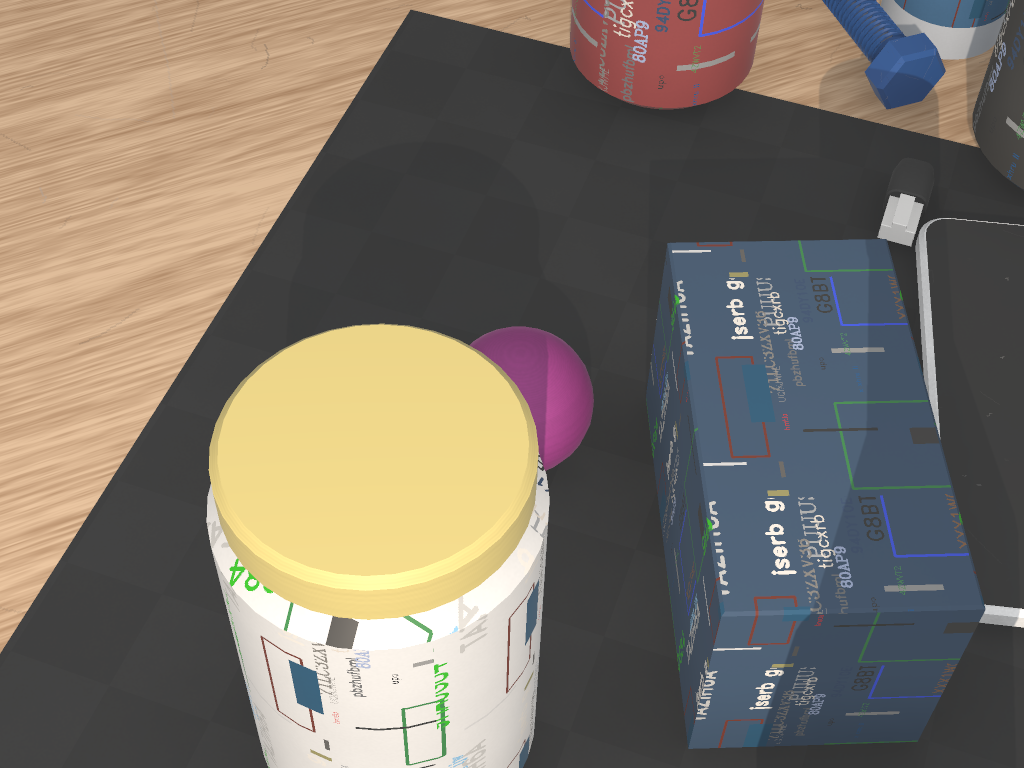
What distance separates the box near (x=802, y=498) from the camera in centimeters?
36.8 cm.

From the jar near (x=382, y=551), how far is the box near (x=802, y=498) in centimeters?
12.2 cm.

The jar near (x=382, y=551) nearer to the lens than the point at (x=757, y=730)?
Yes.

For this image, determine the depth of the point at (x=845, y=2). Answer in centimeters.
57.5 cm.

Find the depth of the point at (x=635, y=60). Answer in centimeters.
53.9 cm.

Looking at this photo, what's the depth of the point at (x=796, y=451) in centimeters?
37.7 cm.

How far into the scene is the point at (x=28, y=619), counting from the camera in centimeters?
42.4 cm.

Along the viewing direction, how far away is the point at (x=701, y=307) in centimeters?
40.6 cm.

